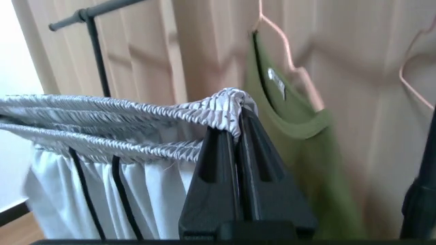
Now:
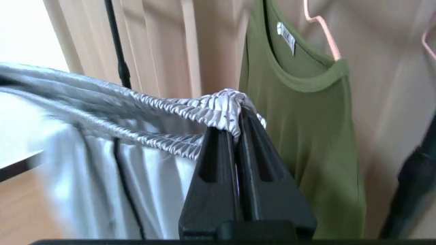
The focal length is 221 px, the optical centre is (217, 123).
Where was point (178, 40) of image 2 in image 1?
[166, 82]
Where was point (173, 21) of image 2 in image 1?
[160, 64]
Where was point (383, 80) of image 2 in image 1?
[367, 114]
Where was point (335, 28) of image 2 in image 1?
[317, 68]
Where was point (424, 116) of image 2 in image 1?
[409, 146]
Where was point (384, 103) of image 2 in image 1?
[371, 134]
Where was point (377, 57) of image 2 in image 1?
[359, 93]
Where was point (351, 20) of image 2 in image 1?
[331, 61]
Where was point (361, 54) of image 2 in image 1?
[343, 91]
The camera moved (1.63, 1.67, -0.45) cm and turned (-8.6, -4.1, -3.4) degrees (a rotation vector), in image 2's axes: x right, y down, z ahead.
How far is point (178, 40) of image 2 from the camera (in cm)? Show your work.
Match in image 1: (166, 82)
Lens distortion: small
Corrected for the turn = (166, 82) rotated by (8.6, 4.1, 3.4) degrees = (184, 45)
Disparity in x = 184 - 178 = 6 px, too small to triangulate
Depth ≈ 62.2 cm
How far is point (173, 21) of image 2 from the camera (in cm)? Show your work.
Match in image 1: (160, 64)
Lens distortion: small
Corrected for the turn = (160, 64) rotated by (8.6, 4.1, 3.4) degrees = (179, 25)
Disparity in x = 179 - 173 = 6 px, too small to triangulate
Depth ≈ 59.5 cm
